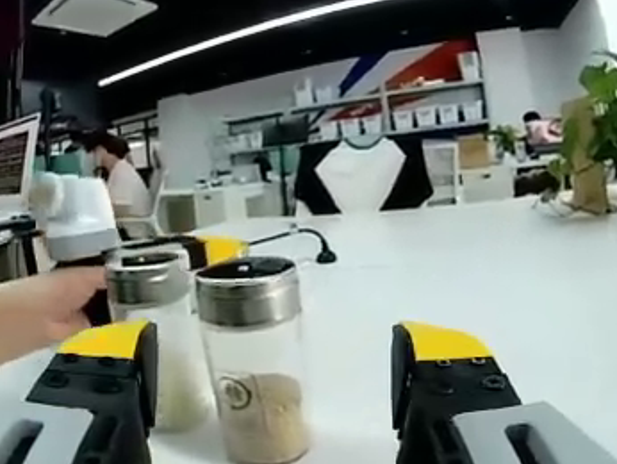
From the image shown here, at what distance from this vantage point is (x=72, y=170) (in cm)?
174.1

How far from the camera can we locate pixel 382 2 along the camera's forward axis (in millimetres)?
3936

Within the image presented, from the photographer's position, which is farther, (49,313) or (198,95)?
(198,95)

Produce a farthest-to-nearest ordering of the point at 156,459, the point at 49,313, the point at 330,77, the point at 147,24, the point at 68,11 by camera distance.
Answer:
the point at 330,77
the point at 147,24
the point at 68,11
the point at 49,313
the point at 156,459

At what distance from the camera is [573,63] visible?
12.143ft

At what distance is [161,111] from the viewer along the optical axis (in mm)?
5429

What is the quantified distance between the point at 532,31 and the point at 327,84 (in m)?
3.164

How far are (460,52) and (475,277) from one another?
16.393 feet

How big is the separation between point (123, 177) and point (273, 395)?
8.008 feet

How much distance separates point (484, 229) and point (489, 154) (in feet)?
7.901

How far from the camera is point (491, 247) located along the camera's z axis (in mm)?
602

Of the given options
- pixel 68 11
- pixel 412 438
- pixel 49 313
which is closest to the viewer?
pixel 412 438

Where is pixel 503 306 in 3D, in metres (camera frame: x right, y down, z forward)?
(0.211, 0.089, 0.369)

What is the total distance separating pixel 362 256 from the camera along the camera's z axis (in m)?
0.681

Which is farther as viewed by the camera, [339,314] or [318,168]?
[318,168]

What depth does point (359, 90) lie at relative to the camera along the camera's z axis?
5.078 m

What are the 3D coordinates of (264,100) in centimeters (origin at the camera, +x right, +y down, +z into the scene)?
(-64.7, -195.7, 539.6)

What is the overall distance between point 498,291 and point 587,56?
4.704 meters

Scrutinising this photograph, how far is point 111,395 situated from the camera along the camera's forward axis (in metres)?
0.076

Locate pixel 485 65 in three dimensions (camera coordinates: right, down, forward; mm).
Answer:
(2460, -2110, 4338)

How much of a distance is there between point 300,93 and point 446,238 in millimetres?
4953

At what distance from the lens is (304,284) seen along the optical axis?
548 mm

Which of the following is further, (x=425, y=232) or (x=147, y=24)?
(x=147, y=24)
